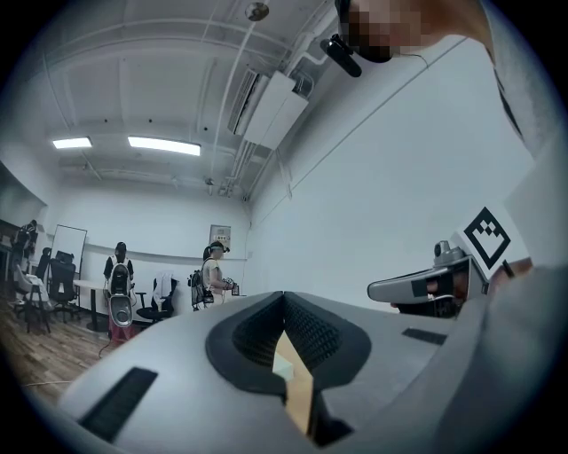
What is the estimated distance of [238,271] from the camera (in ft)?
9.40

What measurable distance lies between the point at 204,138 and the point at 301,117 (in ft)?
5.76

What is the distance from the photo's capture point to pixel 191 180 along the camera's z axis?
2521mm

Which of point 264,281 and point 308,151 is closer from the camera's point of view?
point 308,151

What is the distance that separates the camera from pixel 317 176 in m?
1.38

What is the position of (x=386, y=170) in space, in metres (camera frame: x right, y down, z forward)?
(0.705, -0.382, 0.744)

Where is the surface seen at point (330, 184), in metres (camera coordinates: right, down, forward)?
(0.448, -0.394, 1.197)

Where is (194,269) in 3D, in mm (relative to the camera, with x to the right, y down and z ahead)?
(-1859, 901, 2465)

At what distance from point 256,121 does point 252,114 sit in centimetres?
11.1

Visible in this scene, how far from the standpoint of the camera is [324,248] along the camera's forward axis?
46.00 inches

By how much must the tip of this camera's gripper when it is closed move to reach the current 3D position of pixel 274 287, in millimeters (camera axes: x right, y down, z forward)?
(-129, 827, 1712)

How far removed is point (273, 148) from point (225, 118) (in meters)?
1.02

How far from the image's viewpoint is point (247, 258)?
303.0 centimetres

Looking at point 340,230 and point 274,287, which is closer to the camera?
point 340,230

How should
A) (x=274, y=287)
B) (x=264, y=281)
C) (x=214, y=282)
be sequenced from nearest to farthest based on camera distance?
(x=214, y=282) → (x=274, y=287) → (x=264, y=281)

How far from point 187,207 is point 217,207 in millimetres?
716

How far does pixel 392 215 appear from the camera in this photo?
27.42 inches

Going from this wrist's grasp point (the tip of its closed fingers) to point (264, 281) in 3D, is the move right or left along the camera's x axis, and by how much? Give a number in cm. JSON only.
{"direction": "left", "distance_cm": 30.9}

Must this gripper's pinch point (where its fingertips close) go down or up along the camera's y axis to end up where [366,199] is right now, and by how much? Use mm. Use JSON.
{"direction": "up", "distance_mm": 246}

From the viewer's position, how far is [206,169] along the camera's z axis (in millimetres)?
2648

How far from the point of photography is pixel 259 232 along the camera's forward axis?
2615mm

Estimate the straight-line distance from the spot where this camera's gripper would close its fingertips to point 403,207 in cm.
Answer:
90.3

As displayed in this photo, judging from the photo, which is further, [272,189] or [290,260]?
[272,189]

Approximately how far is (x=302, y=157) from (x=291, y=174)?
0.29 m

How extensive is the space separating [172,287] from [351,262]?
2951 millimetres

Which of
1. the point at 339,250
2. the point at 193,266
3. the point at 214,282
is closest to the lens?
the point at 339,250

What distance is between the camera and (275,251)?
1.95m
